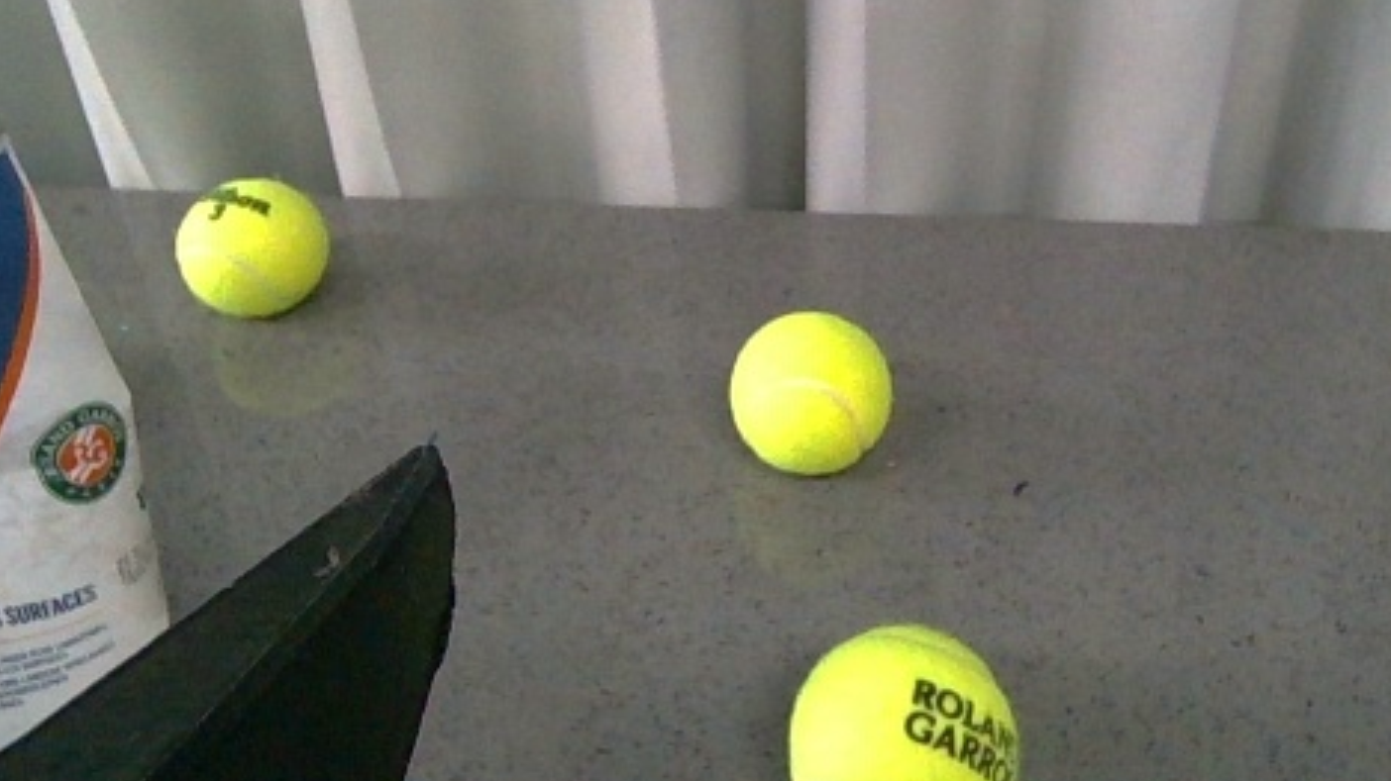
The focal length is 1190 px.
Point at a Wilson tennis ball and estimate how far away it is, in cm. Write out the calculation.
Pixel: (251, 239)
Opposite edges: (252, 179), (252, 316)
Apparent size = 316 - 179 = 137 px
Actual size ≈ 6.9 cm
Distance from the camera = focal length · actual size / apparent size = 1190 · 6.9 / 137 = 59.9 cm
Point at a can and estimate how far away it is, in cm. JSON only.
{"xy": [19, 580], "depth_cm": 32.2}
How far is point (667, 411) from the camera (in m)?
0.548
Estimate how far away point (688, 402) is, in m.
0.555
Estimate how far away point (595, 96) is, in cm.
69.9
